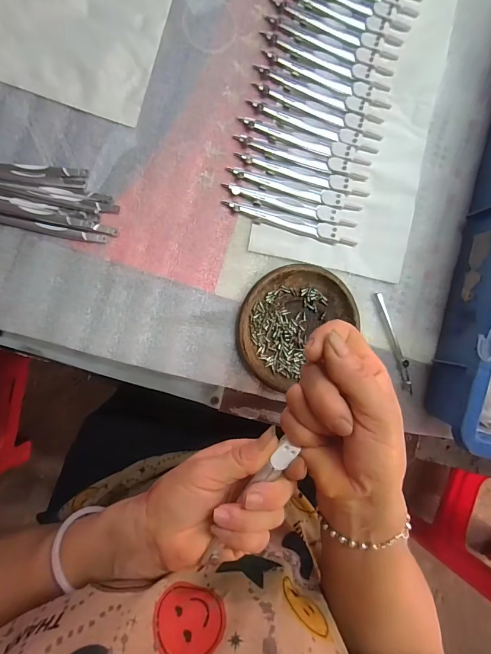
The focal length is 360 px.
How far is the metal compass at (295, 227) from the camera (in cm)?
33.8
